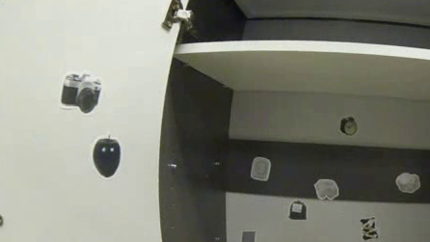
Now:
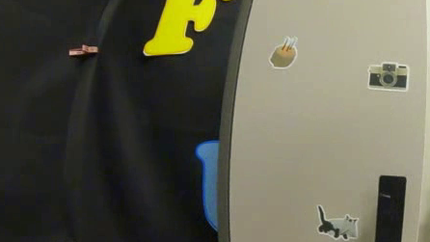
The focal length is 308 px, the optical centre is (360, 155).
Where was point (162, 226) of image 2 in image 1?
hidden
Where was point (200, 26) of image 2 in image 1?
hidden
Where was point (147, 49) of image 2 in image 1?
hidden
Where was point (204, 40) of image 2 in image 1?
hidden
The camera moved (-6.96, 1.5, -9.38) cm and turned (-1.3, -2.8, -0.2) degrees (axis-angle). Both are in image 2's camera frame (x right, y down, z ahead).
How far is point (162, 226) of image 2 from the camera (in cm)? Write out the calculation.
In image 1: hidden, so can't triangulate
Depth ≈ 78.0 cm
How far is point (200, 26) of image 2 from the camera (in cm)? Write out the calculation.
In image 1: hidden, so can't triangulate
Depth ≈ 80.8 cm
